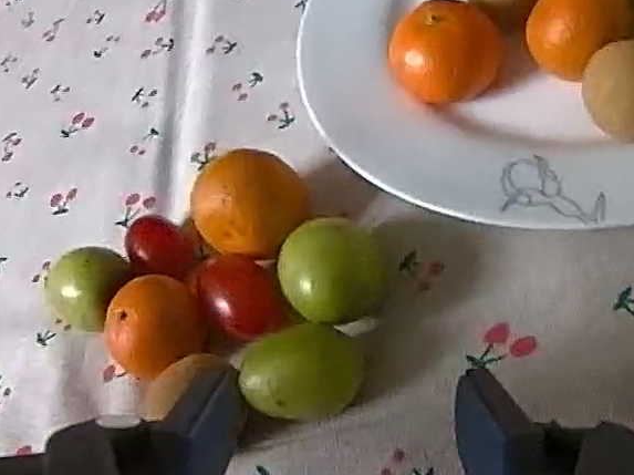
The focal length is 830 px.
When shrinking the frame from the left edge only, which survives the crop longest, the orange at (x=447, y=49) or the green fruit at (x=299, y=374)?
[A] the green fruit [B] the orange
[B]
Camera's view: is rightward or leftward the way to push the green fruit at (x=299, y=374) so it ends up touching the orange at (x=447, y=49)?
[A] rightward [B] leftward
[A]
